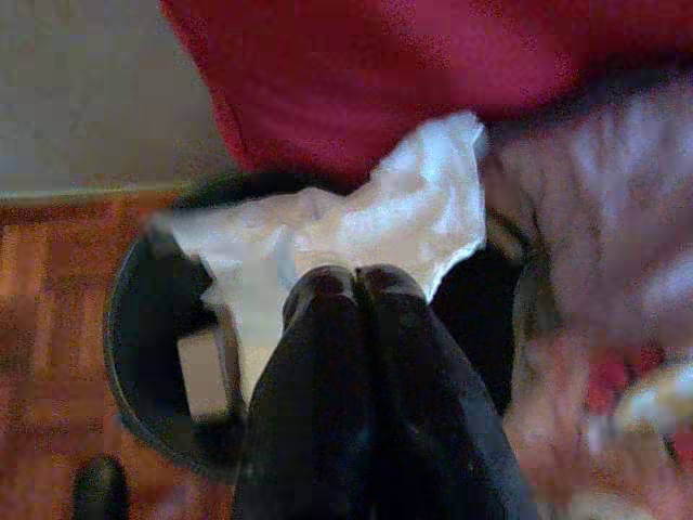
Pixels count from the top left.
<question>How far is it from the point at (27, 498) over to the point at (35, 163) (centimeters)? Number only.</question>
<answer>50.5</answer>
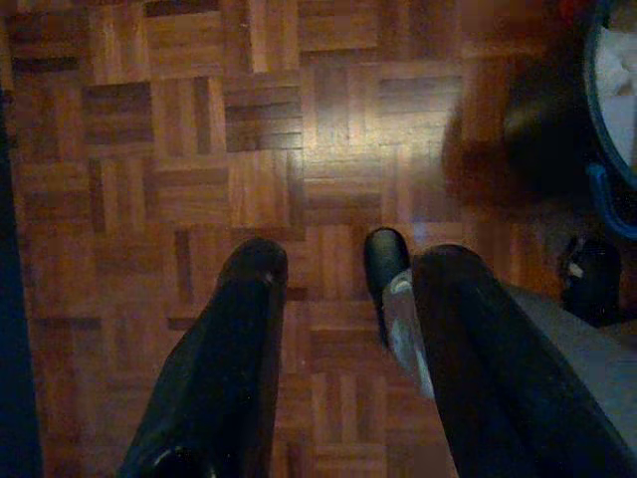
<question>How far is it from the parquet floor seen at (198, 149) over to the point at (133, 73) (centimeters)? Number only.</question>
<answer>16.5</answer>
